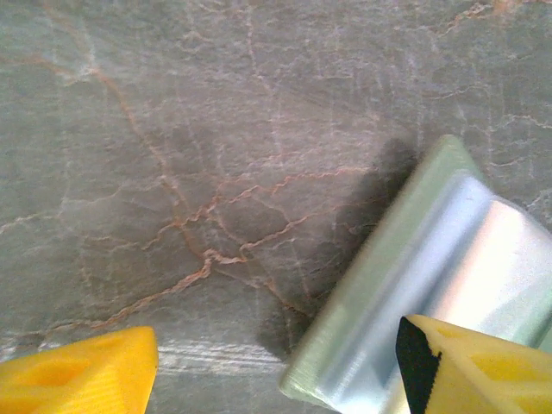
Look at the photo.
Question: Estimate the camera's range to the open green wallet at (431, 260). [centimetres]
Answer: The depth is 12.0 centimetres.

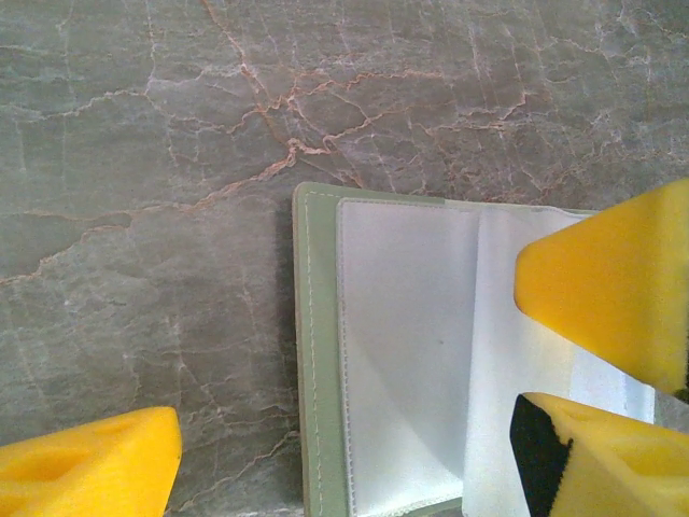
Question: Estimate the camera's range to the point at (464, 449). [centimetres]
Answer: The depth is 13.6 centimetres.

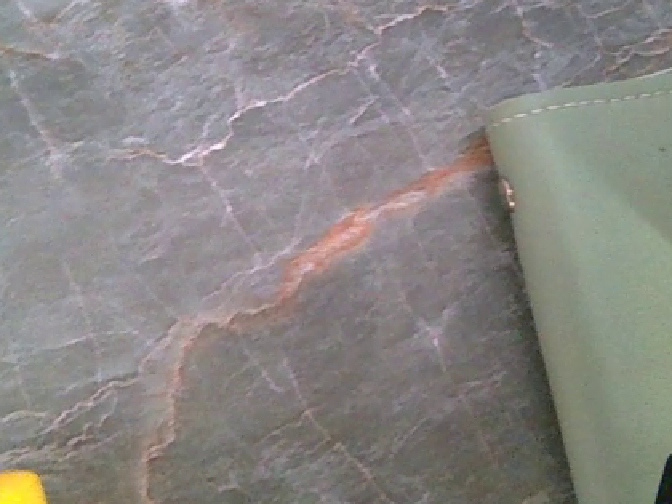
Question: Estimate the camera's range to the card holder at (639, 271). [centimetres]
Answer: The depth is 10.9 centimetres.

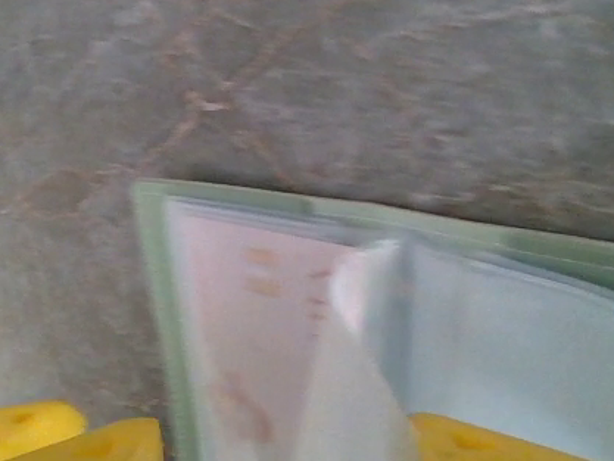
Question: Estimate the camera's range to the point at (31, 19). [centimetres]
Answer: The depth is 18.7 centimetres.

